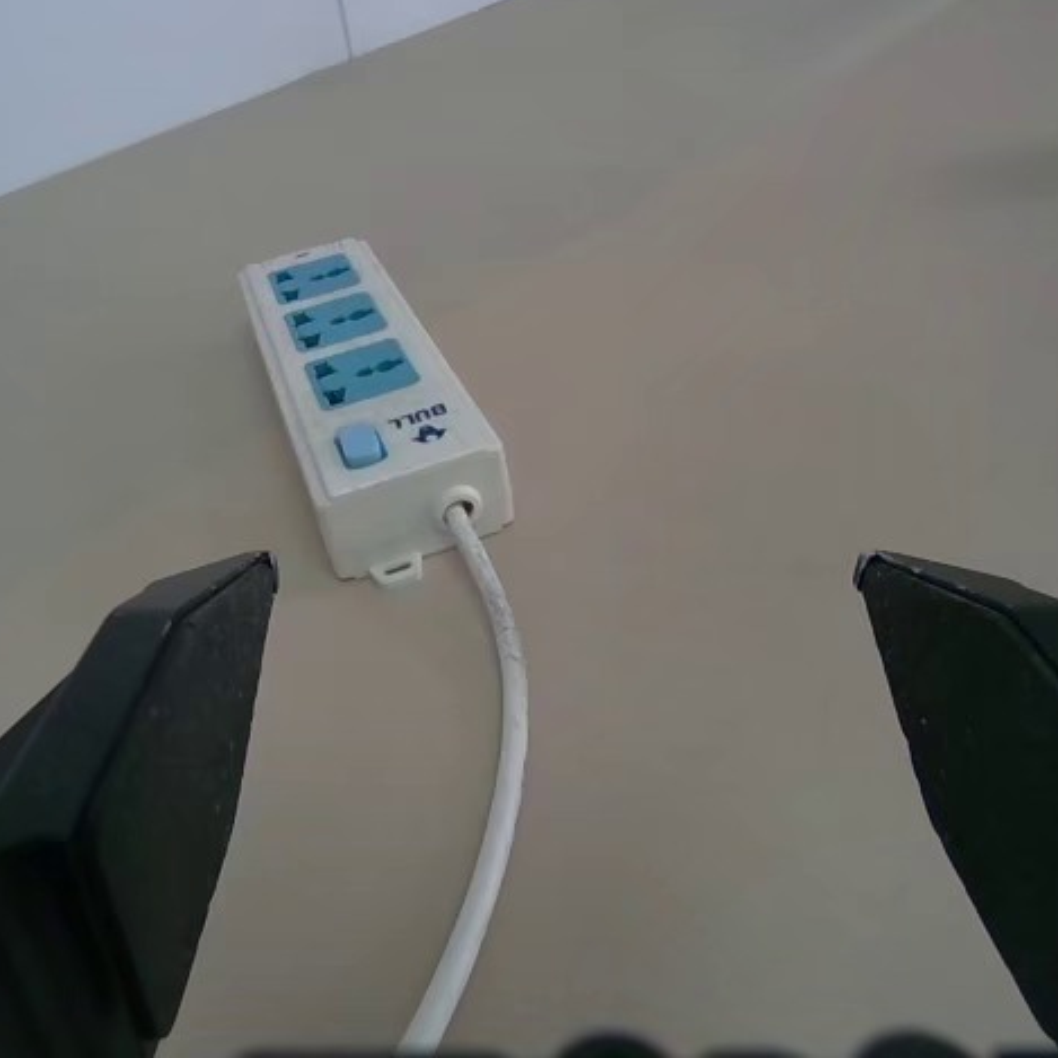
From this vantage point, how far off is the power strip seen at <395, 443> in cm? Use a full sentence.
In this image, the depth of the power strip seen at <395, 443> is roughly 25.6 cm.
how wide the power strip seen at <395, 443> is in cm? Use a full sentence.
Edge to edge, the power strip seen at <395, 443> spans 5.4 cm.
